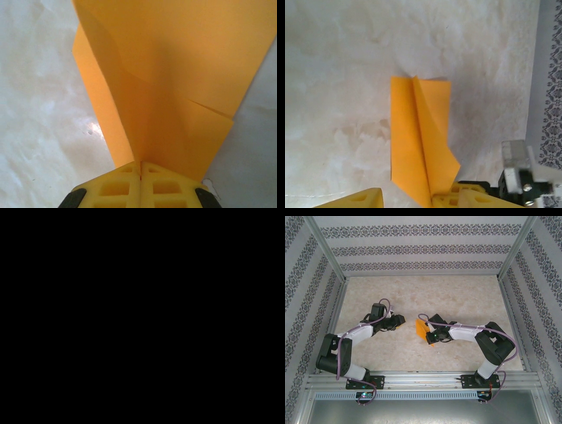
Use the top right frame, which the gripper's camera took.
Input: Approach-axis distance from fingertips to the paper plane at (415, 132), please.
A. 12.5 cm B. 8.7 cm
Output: A. 12.5 cm
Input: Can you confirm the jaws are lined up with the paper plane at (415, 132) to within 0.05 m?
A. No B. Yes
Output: B. Yes
